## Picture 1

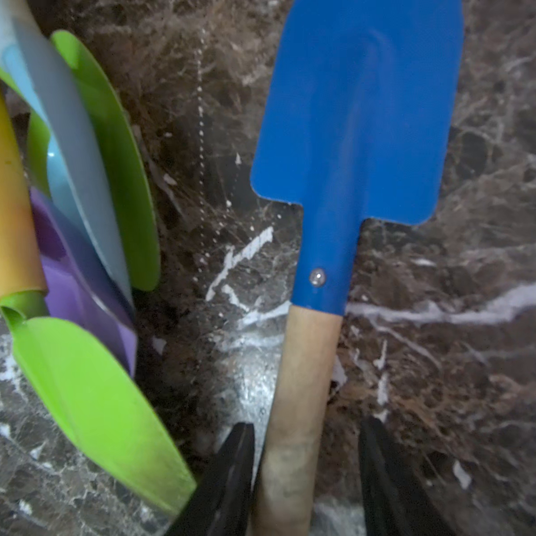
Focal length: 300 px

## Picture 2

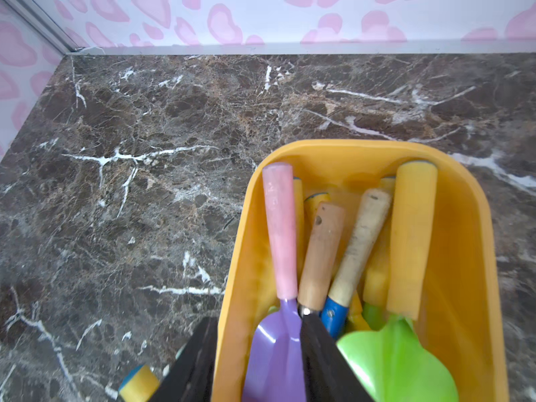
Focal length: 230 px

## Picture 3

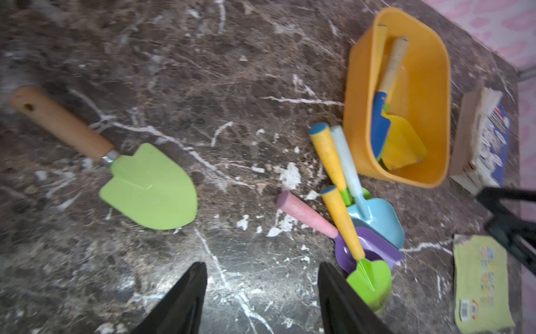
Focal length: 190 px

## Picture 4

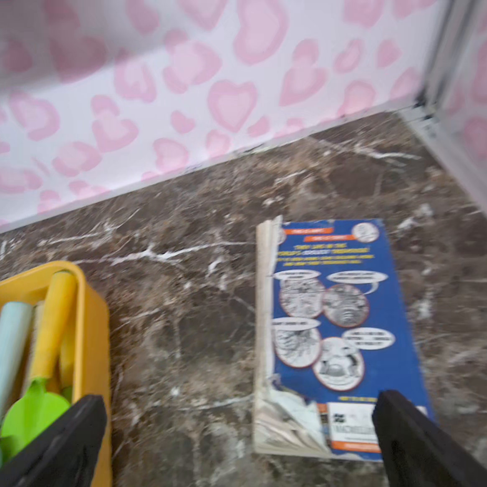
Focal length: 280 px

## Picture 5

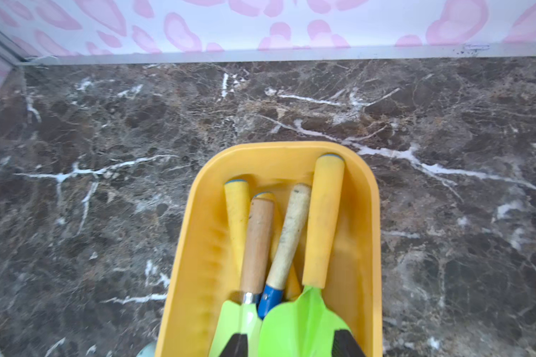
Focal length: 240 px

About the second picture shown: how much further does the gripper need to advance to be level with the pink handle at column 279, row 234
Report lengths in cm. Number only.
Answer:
8.7
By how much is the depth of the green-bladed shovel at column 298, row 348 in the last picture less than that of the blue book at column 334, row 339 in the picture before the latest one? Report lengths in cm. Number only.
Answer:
6.6
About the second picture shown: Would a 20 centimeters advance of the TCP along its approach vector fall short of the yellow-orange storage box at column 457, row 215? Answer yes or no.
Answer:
No
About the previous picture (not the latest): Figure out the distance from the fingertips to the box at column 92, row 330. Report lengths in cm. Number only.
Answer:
22.6
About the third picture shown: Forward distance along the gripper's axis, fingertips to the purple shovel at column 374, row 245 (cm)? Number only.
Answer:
13.9
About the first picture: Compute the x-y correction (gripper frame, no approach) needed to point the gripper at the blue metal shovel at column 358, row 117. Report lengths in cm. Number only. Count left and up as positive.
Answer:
(-1.8, +8.5)
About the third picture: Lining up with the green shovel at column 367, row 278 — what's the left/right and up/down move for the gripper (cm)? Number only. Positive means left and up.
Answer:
(-15.1, -16.7)
